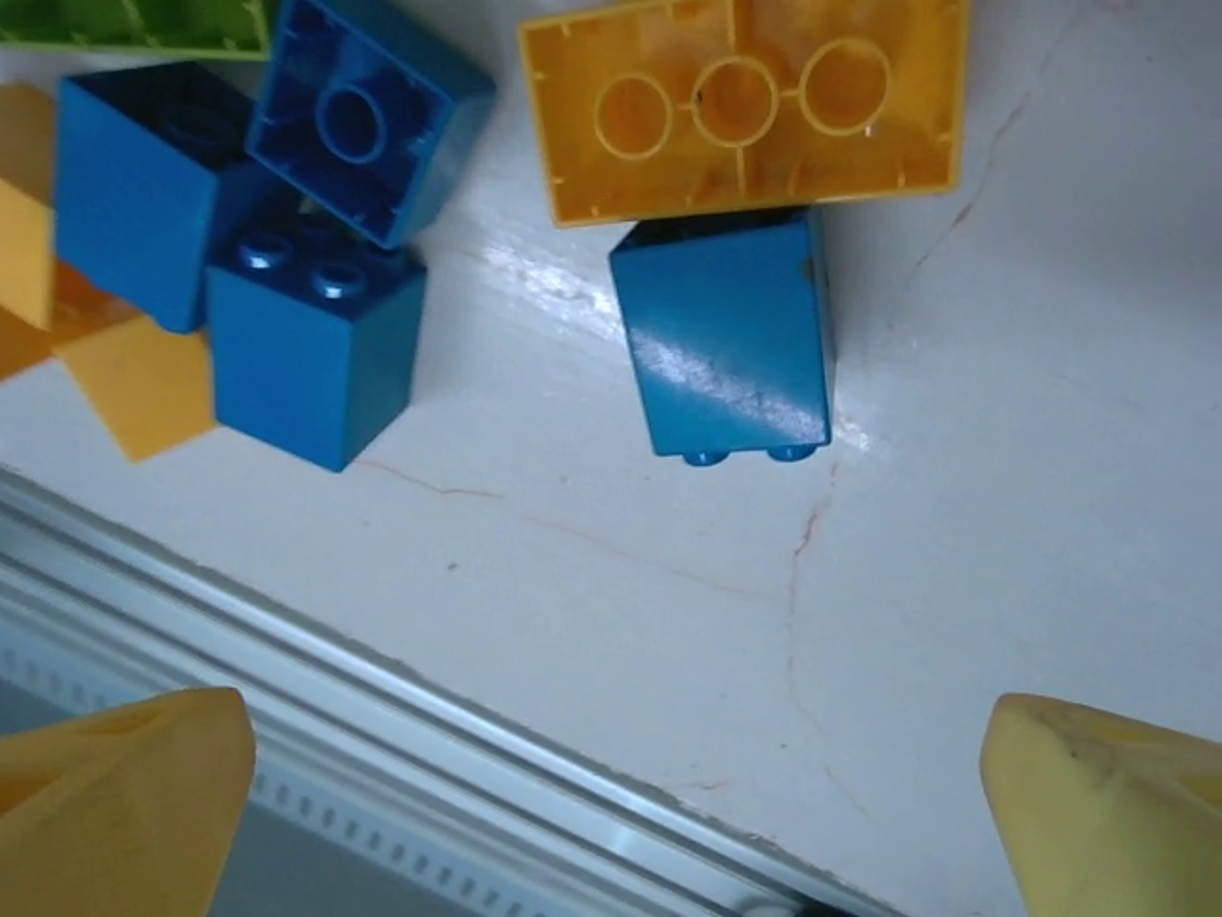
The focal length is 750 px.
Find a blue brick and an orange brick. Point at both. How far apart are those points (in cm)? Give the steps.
Blue brick: at (728, 333), depth ≈ 12.1 cm
Orange brick: at (743, 100), depth ≈ 11.4 cm
Difference in the image plane ≈ 3.4 cm
Depth difference = 12.1 − 11.4 = 0.7 cm
Distance = √(difference in the image plane² + depth difference²) = √(3.4² + 0.7²) = 3.5 cm
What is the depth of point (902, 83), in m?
0.109
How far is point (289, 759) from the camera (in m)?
0.304
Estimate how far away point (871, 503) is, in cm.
16.6
